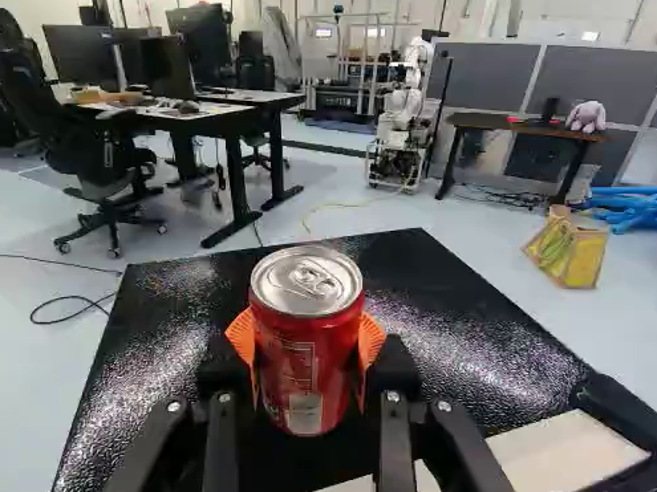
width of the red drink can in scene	5.0cm.
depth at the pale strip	23.5cm.
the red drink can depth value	16.0cm.
